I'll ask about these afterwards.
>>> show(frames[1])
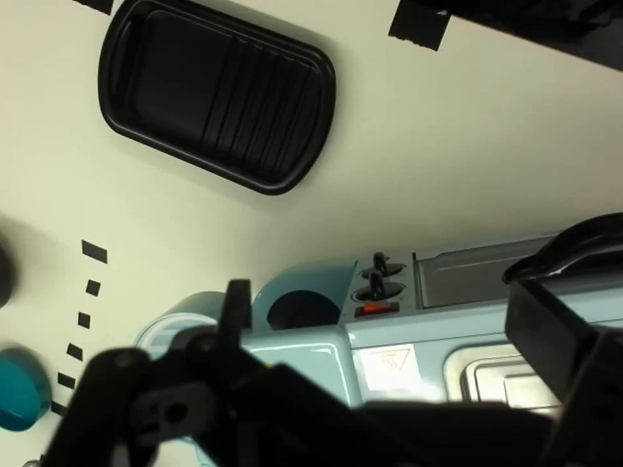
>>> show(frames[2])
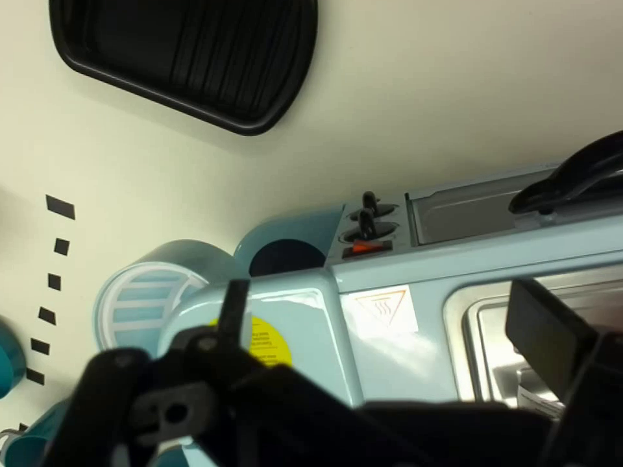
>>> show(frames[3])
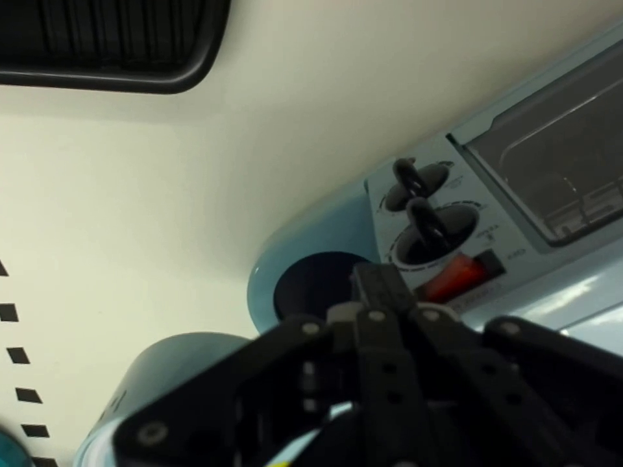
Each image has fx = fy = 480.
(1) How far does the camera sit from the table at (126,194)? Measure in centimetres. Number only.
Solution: 35.8
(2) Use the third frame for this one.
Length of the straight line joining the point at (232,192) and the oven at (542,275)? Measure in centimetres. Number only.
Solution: 24.4
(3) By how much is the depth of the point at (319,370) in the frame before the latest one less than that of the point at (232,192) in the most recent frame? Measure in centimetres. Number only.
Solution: 10.2
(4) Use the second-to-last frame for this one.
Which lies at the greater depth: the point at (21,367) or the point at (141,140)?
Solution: point at (21,367)
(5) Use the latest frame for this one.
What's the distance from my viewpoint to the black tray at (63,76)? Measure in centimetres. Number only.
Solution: 30.2
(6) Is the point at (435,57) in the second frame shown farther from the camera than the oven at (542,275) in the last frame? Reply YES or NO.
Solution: YES
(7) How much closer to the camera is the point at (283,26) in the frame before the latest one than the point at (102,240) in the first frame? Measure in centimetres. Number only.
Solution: 14.0
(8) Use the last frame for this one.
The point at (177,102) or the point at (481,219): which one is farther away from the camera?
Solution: point at (177,102)
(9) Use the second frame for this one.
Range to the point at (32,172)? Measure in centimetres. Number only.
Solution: 52.5
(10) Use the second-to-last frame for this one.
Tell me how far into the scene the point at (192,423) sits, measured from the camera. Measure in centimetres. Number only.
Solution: 11.6
